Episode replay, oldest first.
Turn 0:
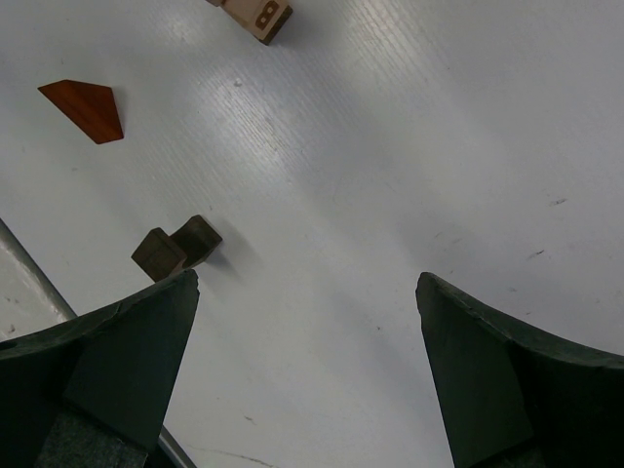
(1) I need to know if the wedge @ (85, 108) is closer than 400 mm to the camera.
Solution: Yes
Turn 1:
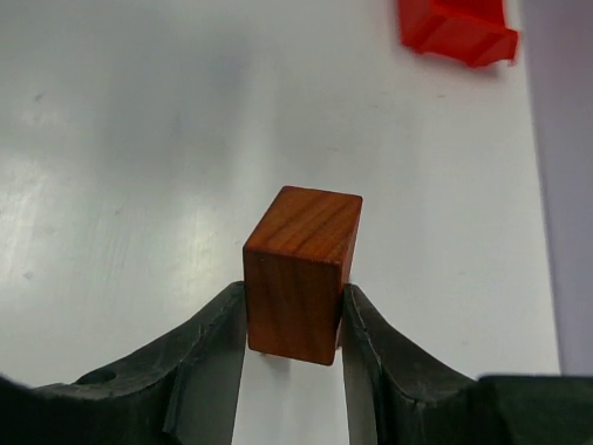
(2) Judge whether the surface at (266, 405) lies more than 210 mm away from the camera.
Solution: Yes
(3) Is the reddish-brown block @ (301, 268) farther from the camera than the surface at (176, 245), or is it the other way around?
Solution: The surface at (176, 245)
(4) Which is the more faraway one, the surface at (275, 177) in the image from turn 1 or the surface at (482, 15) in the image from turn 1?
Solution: The surface at (482, 15) in the image from turn 1
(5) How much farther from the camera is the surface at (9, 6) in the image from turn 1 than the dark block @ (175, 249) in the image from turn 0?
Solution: 182 mm
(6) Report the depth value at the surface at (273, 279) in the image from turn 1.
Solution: 136 mm
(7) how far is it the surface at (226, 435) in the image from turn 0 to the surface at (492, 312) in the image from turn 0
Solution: 340 mm
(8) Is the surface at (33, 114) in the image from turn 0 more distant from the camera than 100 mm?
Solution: Yes
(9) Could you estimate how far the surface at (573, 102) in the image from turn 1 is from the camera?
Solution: 606 mm
